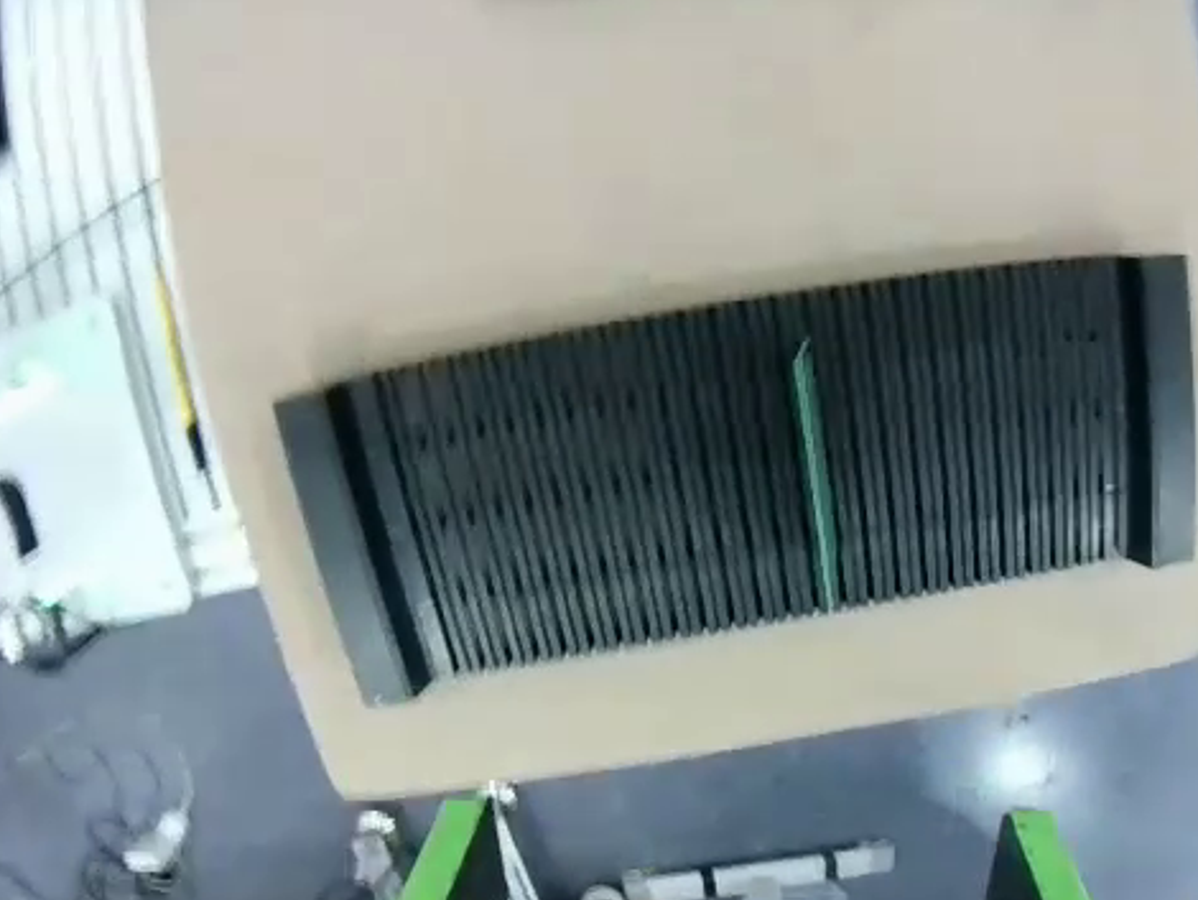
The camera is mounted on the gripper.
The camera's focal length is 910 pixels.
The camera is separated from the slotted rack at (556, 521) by 47.5 centimeters.
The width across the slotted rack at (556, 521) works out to 17.6 centimeters.
